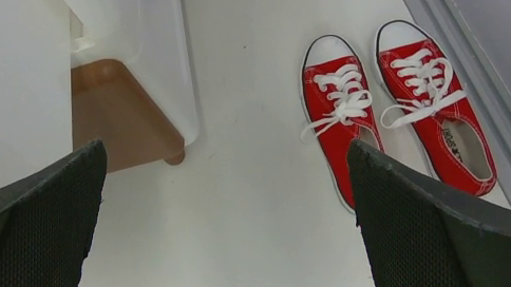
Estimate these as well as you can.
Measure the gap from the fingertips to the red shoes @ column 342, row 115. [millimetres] ~364 millimetres
